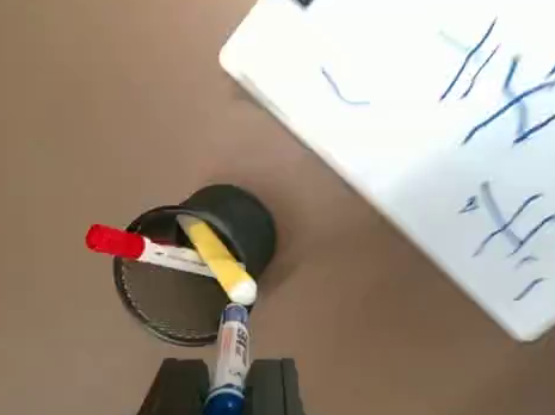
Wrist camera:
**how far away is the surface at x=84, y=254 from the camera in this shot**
It's about 15.3 inches away.

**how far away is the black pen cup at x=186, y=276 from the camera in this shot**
It's about 11.5 inches away.

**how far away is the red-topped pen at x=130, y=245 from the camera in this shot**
It's about 10.3 inches away.

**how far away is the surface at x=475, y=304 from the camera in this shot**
It's about 13.5 inches away.

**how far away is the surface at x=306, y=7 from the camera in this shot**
It's about 12.4 inches away.

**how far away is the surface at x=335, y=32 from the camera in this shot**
It's about 12.5 inches away.

